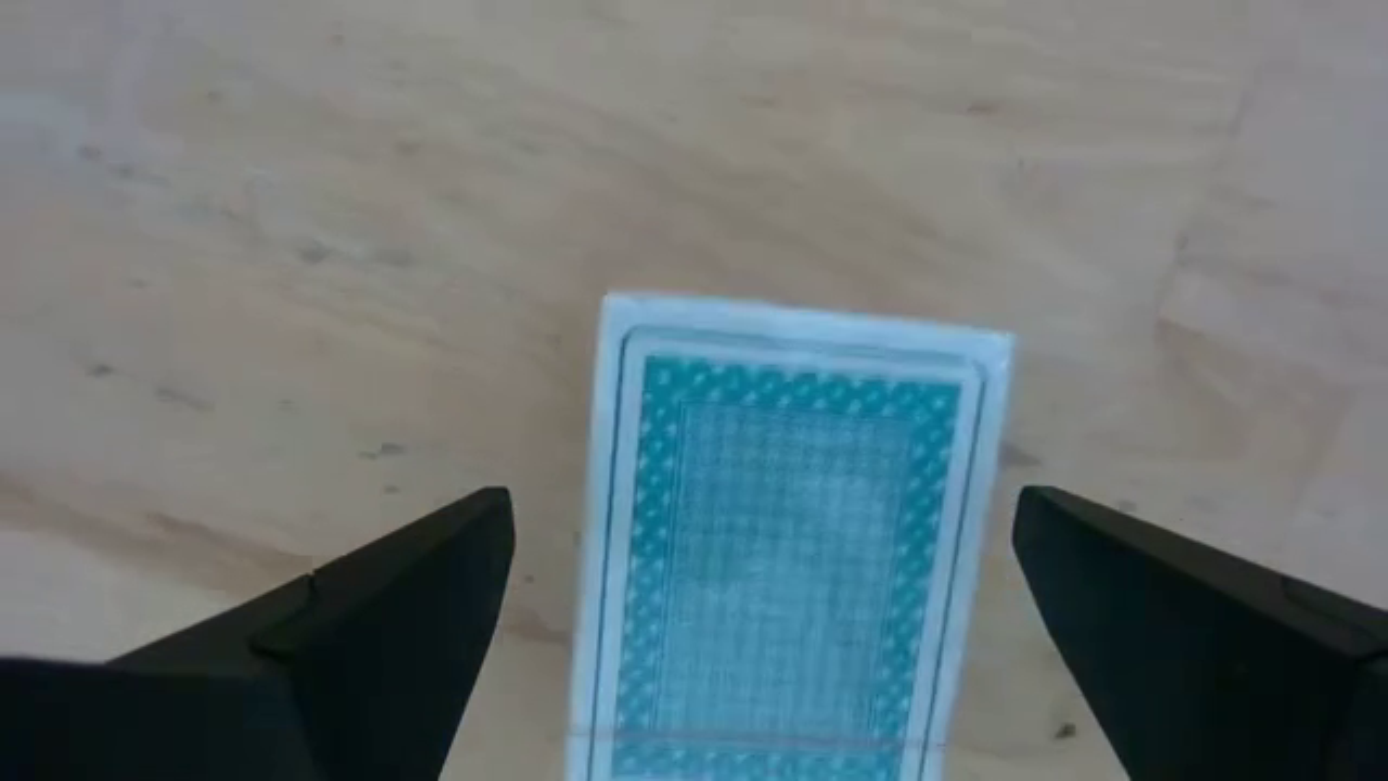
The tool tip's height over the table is 24 mm.
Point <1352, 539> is 0 mm above the table.
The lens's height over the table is 128 mm.
